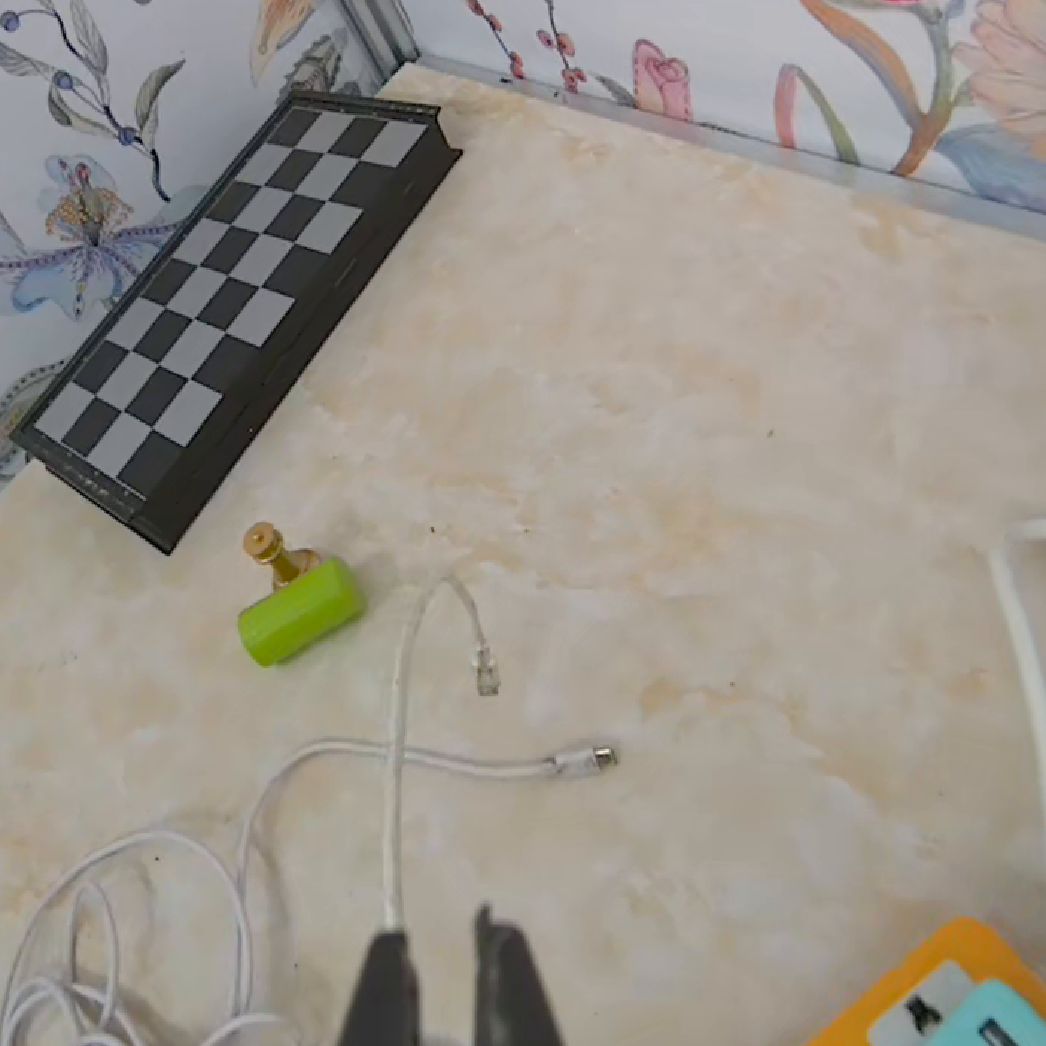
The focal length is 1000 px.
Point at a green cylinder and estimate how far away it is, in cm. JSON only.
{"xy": [310, 607], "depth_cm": 48.8}
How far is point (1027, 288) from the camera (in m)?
0.439
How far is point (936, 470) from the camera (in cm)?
41.2
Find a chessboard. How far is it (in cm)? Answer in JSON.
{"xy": [161, 403], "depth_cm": 61.5}
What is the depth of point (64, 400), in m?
0.663
